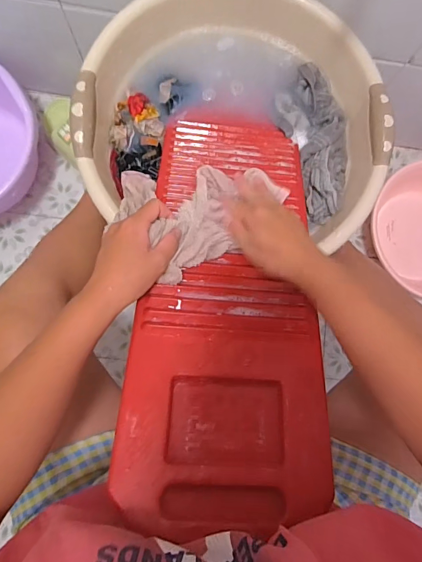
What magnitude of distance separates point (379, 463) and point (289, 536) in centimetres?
29.5

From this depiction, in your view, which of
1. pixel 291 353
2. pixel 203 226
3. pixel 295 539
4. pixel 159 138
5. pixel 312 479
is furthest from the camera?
pixel 159 138

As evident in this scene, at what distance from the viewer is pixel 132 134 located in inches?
21.70

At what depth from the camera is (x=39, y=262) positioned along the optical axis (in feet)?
2.02

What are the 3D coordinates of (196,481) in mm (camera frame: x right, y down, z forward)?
(-12, 175, 347)

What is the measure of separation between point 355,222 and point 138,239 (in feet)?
0.94

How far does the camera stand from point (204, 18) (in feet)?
1.81

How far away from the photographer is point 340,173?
533 millimetres

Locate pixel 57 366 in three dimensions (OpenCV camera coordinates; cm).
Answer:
(-13.6, 7.6, 35.3)

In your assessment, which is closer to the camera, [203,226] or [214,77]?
[203,226]

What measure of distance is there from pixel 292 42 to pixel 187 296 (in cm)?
43.8

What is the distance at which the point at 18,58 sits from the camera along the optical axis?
93.6 cm

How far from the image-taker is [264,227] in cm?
38.8

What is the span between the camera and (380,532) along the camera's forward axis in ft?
0.84

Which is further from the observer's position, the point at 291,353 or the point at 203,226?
the point at 203,226

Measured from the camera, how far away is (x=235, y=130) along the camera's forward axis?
562mm

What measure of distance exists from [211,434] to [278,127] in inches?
17.20

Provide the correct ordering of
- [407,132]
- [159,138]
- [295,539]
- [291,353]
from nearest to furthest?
[295,539], [291,353], [159,138], [407,132]

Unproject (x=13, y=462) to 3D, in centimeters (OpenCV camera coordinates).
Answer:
(-16.3, 14.9, 33.3)

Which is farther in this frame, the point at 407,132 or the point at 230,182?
the point at 407,132

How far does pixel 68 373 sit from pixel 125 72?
42.7cm

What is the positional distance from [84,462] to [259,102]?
552 mm

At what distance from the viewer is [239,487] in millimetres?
348
